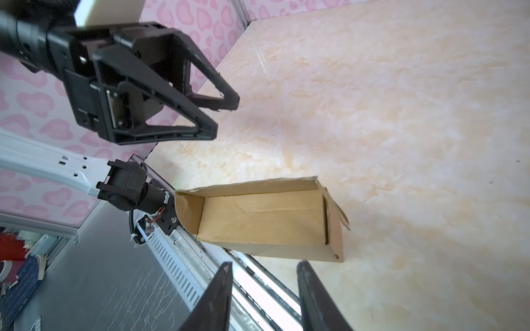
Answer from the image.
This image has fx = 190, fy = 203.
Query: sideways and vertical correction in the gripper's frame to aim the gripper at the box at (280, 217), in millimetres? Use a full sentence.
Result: It's 16mm to the right and 38mm down in the gripper's frame.
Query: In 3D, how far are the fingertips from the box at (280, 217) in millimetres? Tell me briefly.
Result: It measures 91mm.
